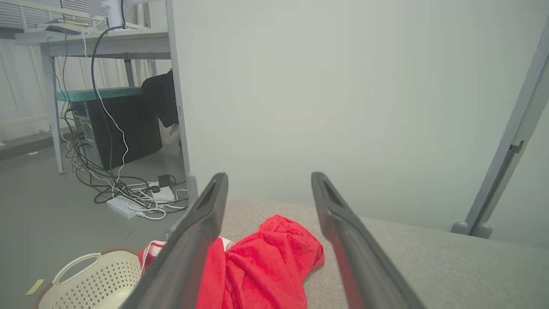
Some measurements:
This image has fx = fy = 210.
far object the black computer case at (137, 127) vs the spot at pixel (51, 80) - the black computer case at (137, 127)
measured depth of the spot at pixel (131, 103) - 1.413 metres
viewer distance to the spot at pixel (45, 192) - 1.162 metres
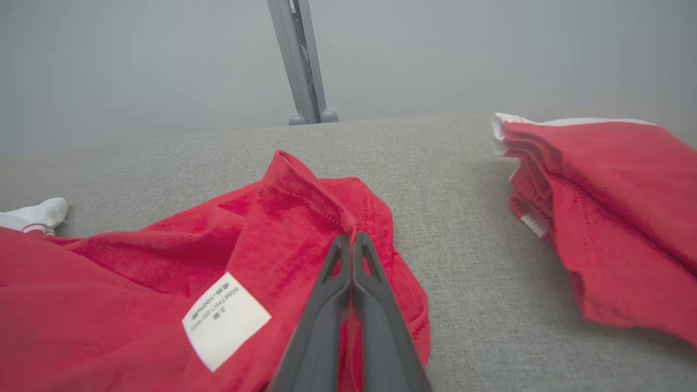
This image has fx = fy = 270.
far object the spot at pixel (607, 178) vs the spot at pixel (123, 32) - the spot at pixel (123, 32)
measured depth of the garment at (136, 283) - 0.154 metres
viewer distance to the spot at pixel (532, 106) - 0.569 metres
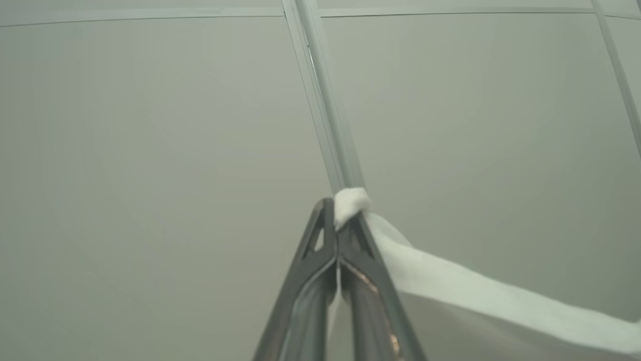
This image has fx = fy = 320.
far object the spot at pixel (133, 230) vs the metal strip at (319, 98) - the metal strip at (319, 98)
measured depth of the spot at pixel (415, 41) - 0.651 metres
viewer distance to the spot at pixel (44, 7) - 0.476 metres
